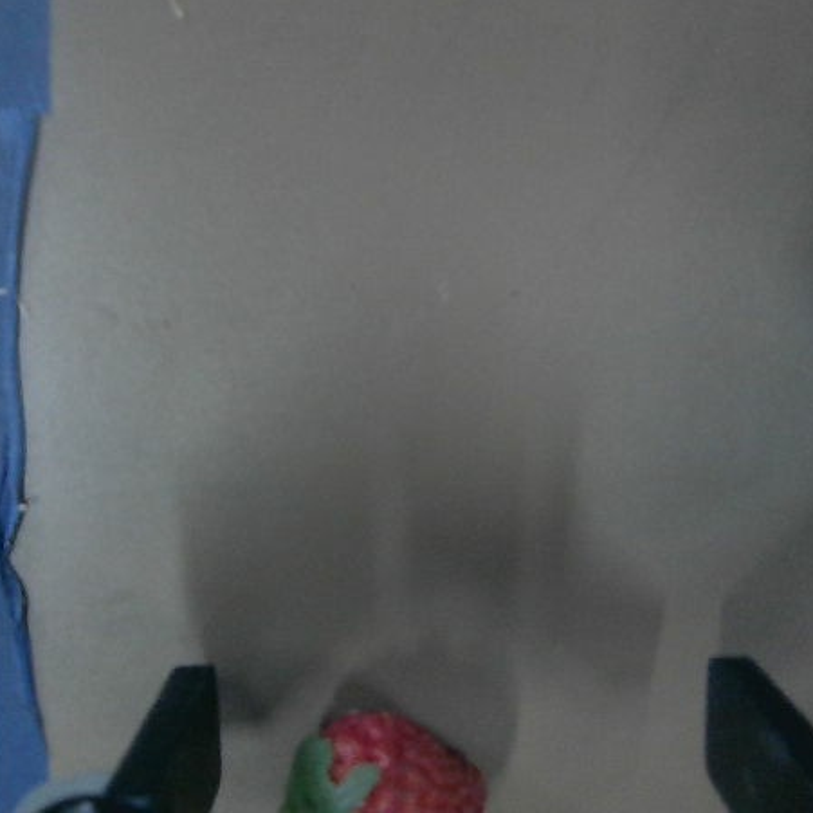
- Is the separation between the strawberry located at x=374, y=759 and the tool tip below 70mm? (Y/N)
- Y
